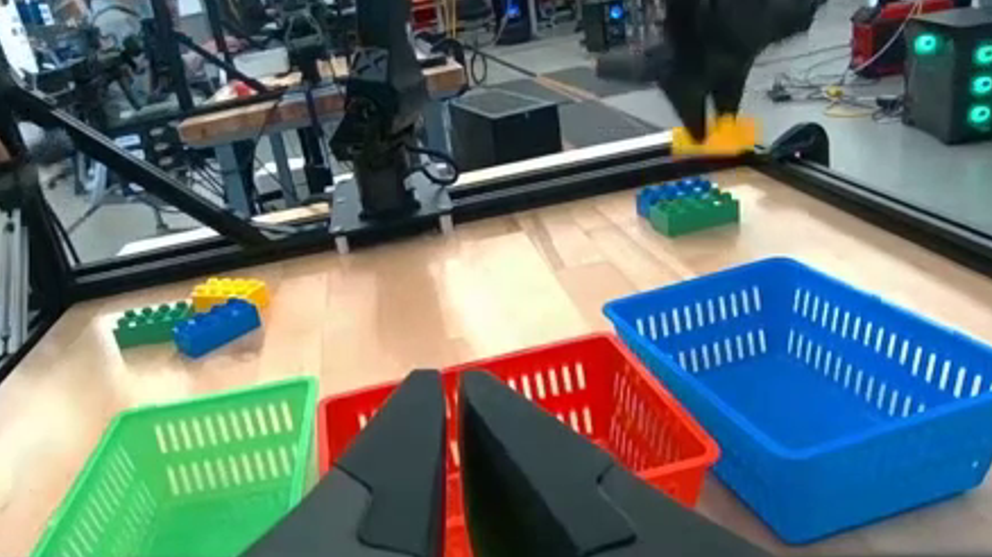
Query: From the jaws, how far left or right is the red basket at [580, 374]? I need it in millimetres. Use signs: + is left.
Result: -87
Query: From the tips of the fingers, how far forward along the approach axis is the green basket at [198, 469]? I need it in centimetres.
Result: 23.7
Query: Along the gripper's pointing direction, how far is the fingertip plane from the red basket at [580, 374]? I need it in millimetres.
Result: 235
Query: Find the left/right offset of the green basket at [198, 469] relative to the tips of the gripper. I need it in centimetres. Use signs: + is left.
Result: 11.4
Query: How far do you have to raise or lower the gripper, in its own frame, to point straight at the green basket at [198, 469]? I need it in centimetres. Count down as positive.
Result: 18.2
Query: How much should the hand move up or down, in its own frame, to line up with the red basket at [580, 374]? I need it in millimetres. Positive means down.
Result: 123
